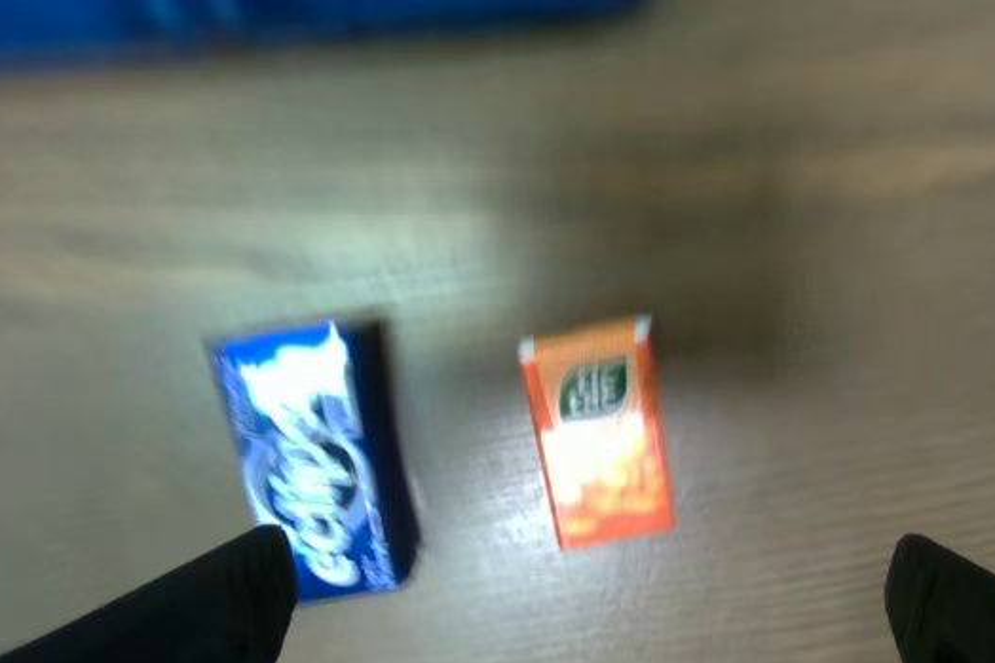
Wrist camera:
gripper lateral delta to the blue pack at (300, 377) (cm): 8.5 to the left
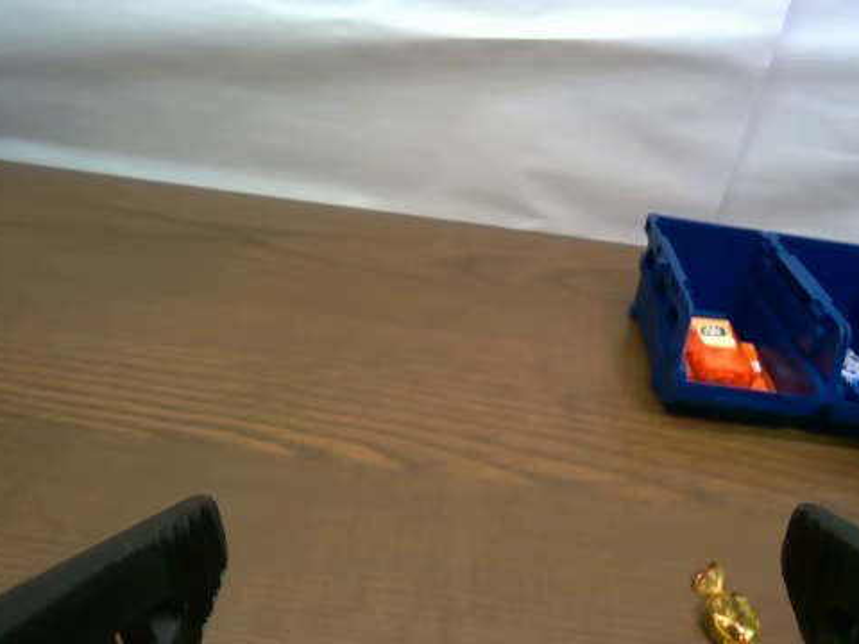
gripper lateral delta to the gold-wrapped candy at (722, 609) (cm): 9.7 to the right
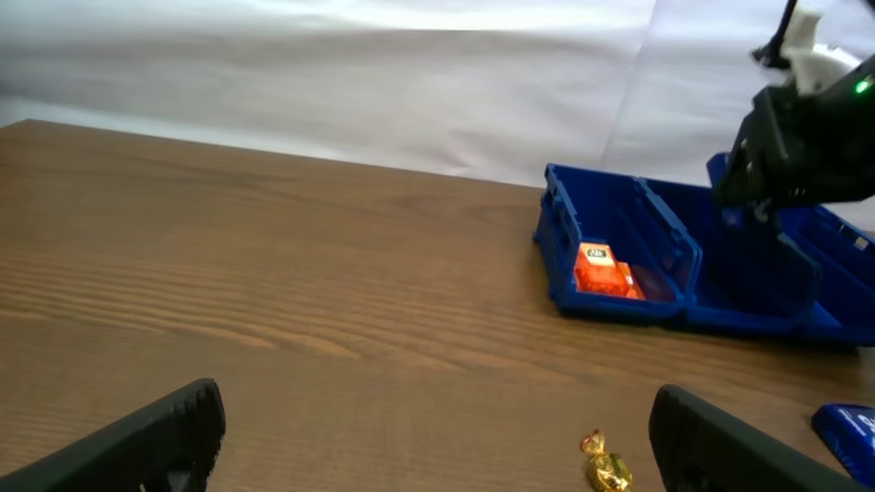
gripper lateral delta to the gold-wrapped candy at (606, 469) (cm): 9.8 to the right
